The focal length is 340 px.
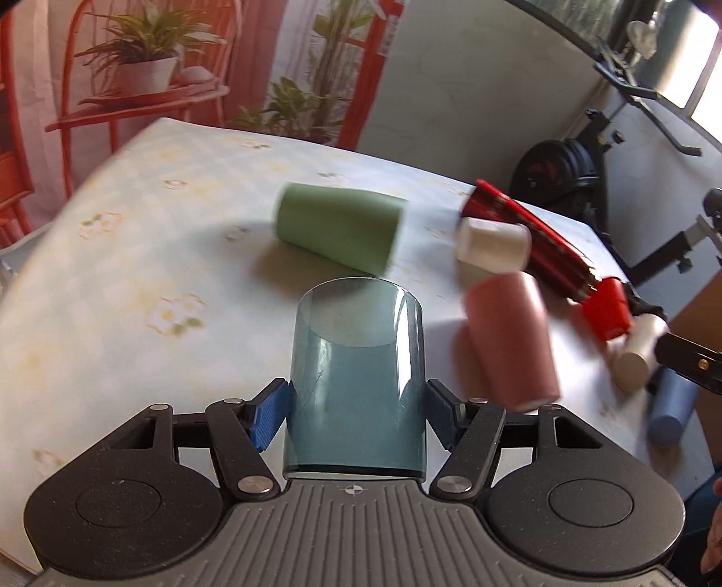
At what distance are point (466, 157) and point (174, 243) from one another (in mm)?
1447

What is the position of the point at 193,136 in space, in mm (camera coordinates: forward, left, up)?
(398, 231, 242)

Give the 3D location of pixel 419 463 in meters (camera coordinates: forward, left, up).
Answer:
(0.115, -0.024, -0.059)

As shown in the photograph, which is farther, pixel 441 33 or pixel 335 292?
pixel 441 33

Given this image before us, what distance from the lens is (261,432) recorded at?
0.330 ft

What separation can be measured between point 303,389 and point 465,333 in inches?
7.92

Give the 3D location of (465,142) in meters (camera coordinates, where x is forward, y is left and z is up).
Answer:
(1.326, -0.494, 0.733)

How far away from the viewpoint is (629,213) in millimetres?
975

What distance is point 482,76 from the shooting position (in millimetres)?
1081

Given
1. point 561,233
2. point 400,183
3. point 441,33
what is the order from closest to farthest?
point 400,183
point 561,233
point 441,33

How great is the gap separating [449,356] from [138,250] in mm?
281

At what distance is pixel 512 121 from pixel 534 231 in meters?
1.25

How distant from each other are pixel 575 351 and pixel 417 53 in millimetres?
1238

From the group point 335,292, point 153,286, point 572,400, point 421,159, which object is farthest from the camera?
point 421,159

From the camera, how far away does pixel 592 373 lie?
12.08 inches

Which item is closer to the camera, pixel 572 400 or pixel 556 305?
pixel 572 400

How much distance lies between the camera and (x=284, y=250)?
29.4 centimetres

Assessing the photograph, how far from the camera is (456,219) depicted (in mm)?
417

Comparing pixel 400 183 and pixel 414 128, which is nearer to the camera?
pixel 400 183

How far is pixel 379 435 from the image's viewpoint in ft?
0.37

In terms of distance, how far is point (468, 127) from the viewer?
1.27 metres

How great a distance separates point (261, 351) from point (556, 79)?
1.63m

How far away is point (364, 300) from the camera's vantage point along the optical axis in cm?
14.7
